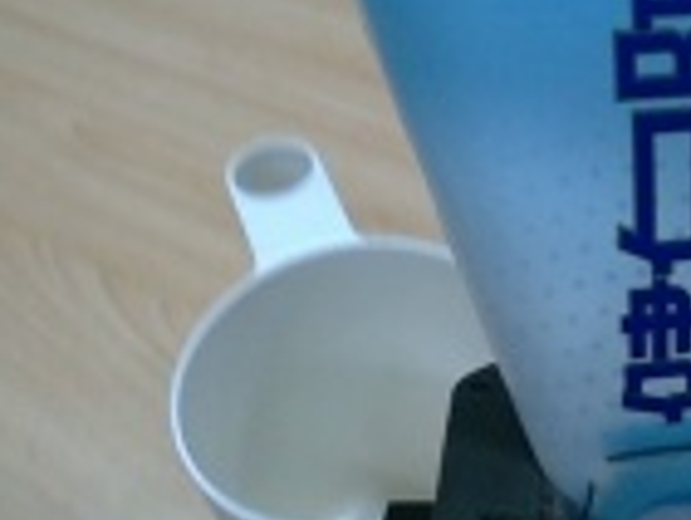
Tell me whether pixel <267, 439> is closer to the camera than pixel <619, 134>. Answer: no
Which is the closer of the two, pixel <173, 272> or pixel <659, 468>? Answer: pixel <659, 468>
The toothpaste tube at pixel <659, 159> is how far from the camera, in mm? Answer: 68 millimeters
